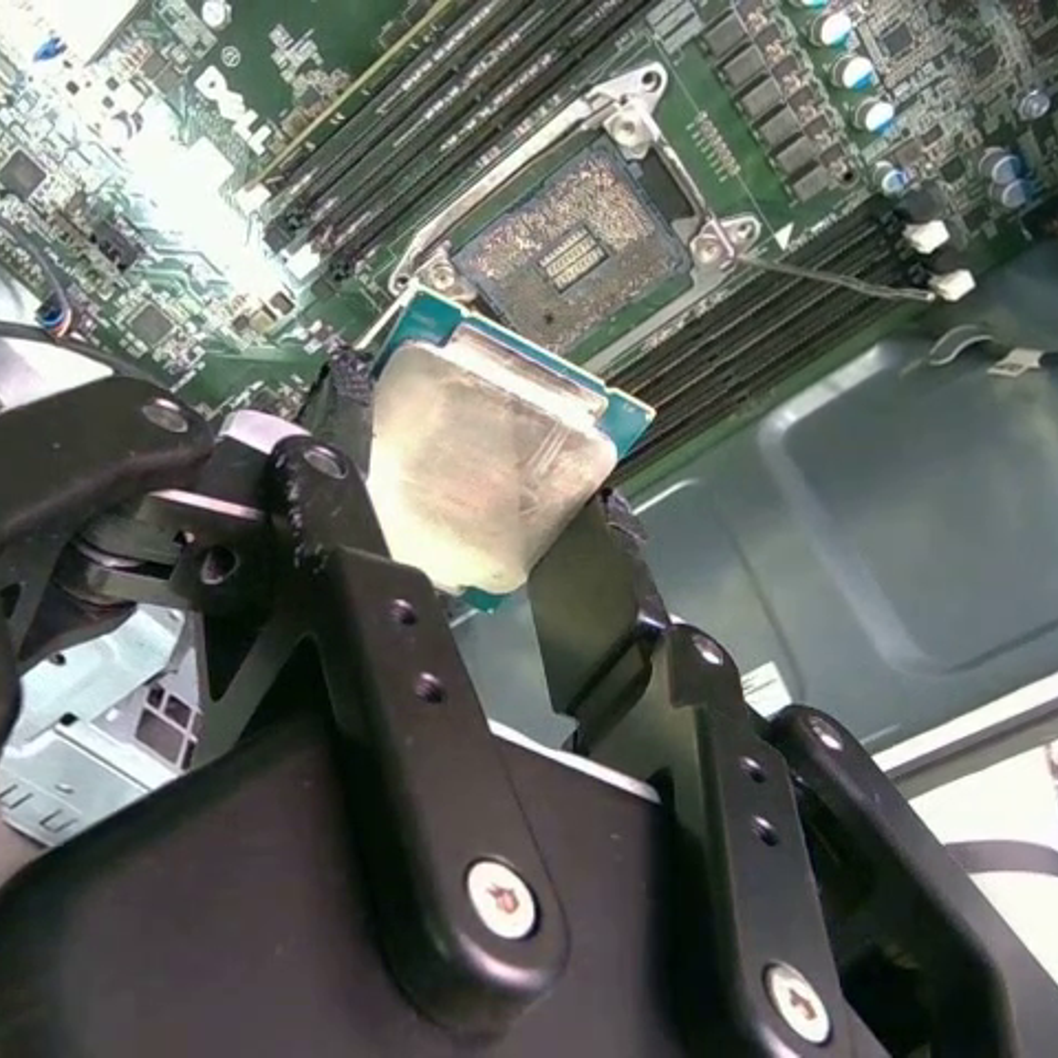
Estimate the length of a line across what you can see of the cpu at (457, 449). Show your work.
Real span: about 3.9 cm
Opposite edges: (370, 401), (573, 513)
Span in the image = sqrt((573 - 370)^2 + (513 - 401)^2) = 232 px
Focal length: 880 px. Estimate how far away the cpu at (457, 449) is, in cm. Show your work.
Distance from the camera = focal length * real span / span in the image = 880 * 3.9 / 232 = 14.8 cm
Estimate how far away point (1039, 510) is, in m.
0.220
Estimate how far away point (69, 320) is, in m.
0.277
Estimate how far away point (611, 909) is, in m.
0.076
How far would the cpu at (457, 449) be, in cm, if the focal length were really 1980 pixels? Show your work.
Distance from the camera = focal length * real span / span in the image = 1980 * 3.9 / 232 = 33.3 cm
